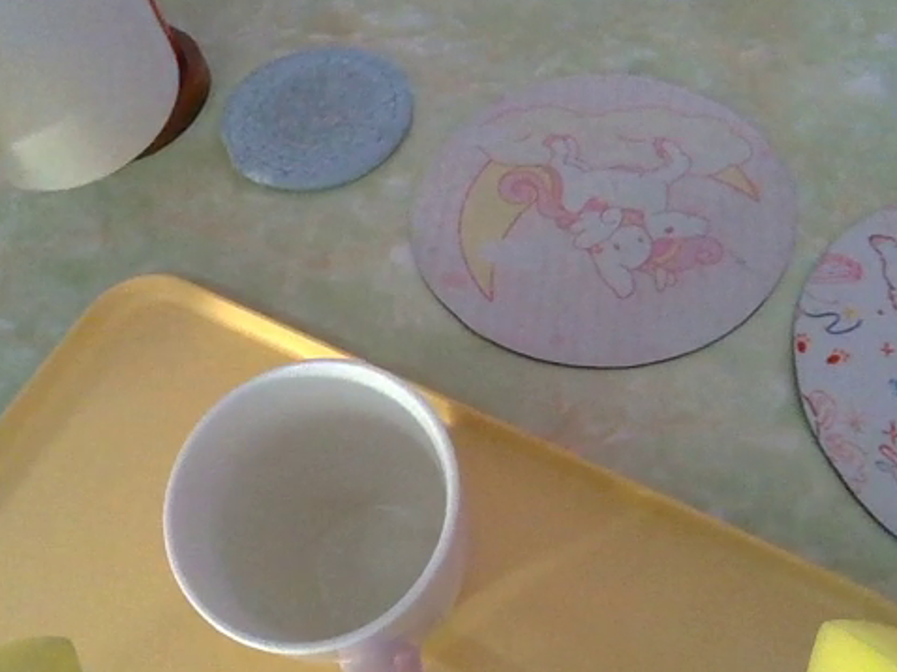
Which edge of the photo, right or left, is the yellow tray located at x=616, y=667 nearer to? Right
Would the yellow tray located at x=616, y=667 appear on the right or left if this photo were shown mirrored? Left
